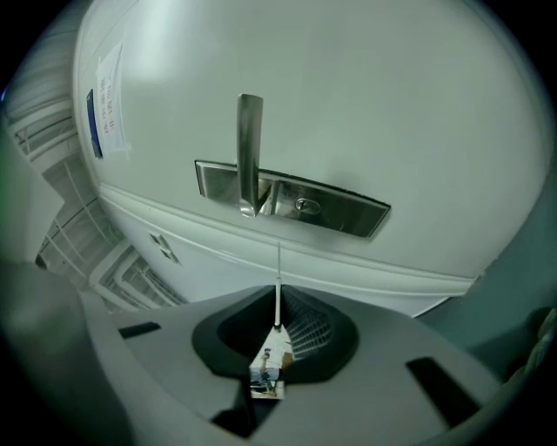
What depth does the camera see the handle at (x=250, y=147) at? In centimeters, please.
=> 10.4 cm
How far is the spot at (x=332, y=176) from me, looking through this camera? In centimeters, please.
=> 17.0 cm
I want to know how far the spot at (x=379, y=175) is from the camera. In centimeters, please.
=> 15.2 cm
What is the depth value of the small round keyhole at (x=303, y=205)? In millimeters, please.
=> 196 mm
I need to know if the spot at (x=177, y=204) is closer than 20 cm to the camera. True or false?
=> False
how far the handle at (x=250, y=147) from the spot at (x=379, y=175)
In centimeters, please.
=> 17.2 cm
